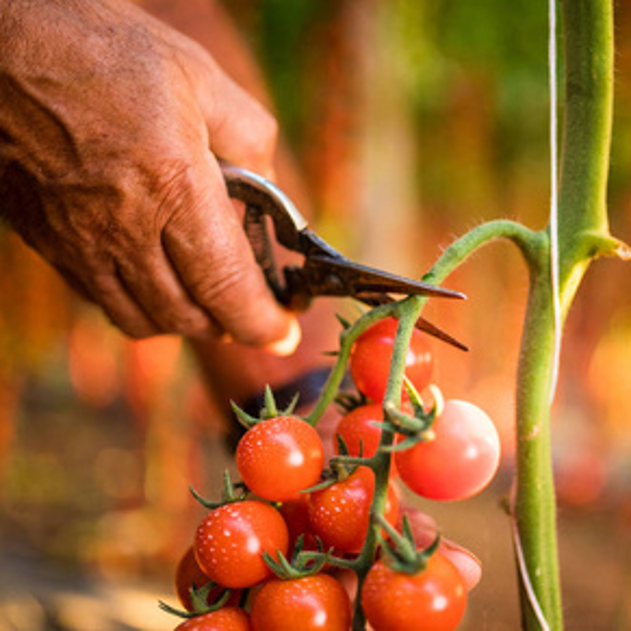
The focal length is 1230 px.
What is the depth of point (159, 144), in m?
0.474
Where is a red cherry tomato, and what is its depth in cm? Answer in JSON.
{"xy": [454, 456], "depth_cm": 35.8}
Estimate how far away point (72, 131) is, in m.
0.480
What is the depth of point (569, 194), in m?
0.404
